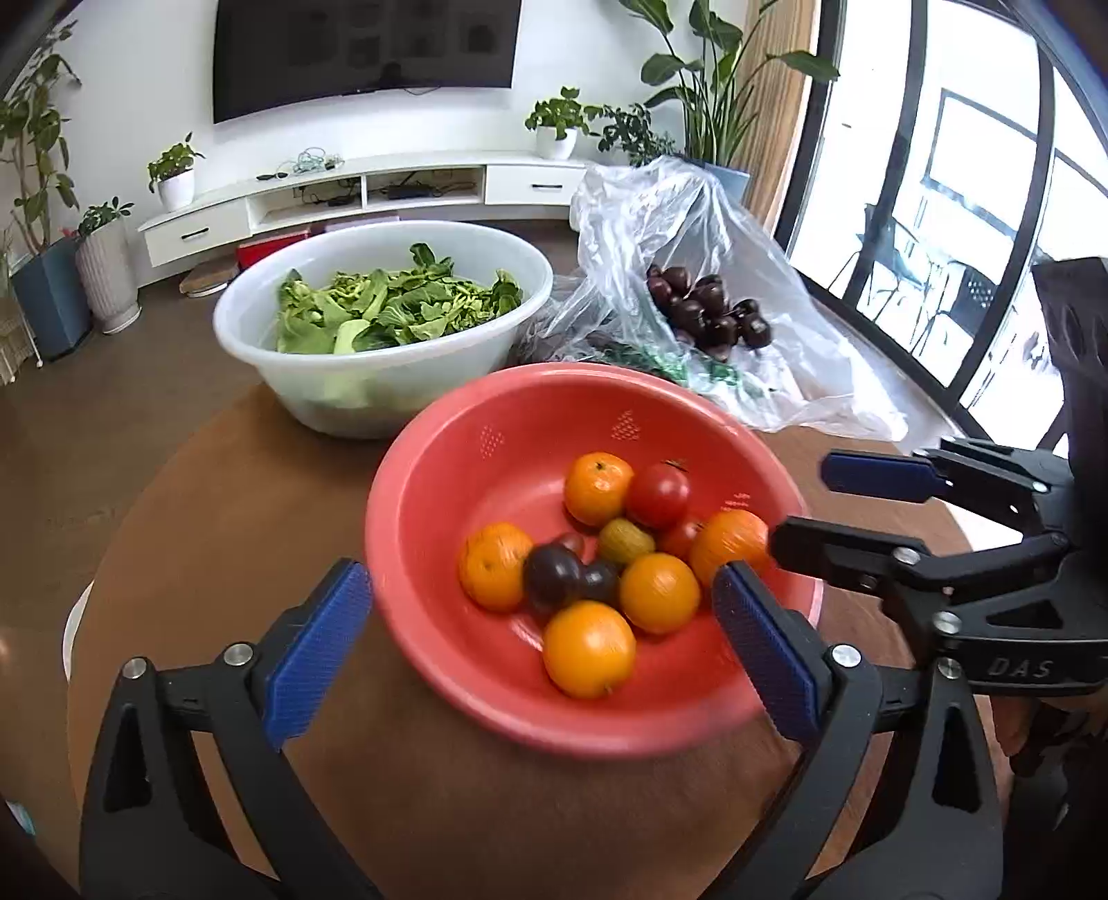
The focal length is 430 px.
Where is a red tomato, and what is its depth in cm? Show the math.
Position in the image: (659, 491)
Edges: (648, 527), (669, 462)
Size in pixels = √((669 - 648)² + (527 - 462)²) = 68 px
Physical size ≈ 3.3 cm
Distance = focal length × physical size / size in pixels = 430 × 3.3 / 68 = 20.9 cm
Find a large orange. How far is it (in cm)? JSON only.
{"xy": [586, 642], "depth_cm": 14.8}
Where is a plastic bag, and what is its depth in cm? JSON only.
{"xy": [667, 214], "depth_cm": 27.9}
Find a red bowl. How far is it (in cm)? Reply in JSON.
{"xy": [490, 451], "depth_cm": 22.3}
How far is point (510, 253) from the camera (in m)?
0.313
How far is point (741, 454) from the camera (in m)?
0.207
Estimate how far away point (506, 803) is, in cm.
12.5
